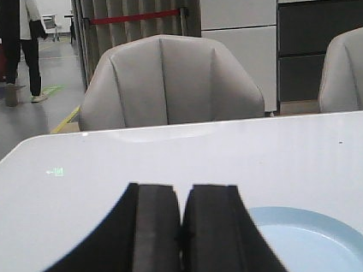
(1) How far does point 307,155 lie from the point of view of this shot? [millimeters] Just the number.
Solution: 709
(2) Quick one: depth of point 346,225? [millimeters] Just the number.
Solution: 466
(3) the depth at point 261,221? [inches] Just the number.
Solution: 20.5
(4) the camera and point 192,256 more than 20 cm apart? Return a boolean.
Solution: false
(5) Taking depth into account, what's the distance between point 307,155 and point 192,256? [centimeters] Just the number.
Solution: 65.8
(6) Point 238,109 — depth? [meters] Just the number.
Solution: 1.134
